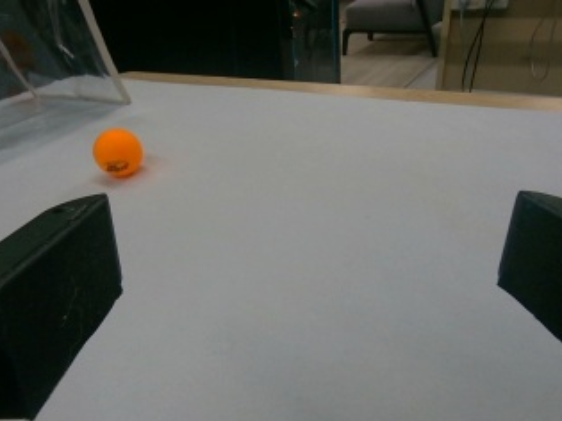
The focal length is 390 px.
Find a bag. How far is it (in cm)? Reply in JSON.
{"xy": [2, 81], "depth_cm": 51.9}
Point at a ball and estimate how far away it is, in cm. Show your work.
Location: (118, 154)
Edges: (93, 153), (143, 153)
Size in the image = 143 - 93 = 50 px
Physical size ≈ 4.0 cm
Depth = focal length · physical size / size in the image = 390 · 4.0 / 50 = 31.2 cm
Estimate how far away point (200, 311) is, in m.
0.202
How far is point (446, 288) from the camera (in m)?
0.194
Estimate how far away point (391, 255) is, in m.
0.218
